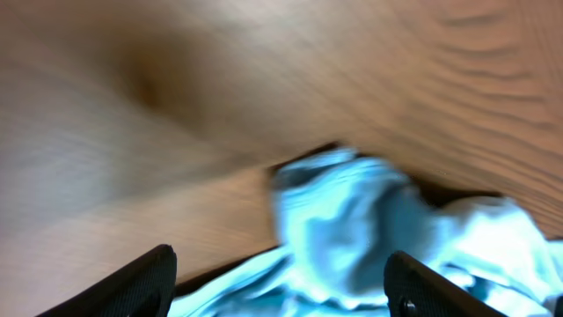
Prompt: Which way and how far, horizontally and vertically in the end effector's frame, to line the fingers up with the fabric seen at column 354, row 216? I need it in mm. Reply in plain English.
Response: The in-plane displacement from the gripper axis to the fabric seen at column 354, row 216 amounts to 43 millimeters right and 32 millimeters down.

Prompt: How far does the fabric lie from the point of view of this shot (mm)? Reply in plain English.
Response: Relative to the camera, the fabric sits at a depth of 168 millimeters.

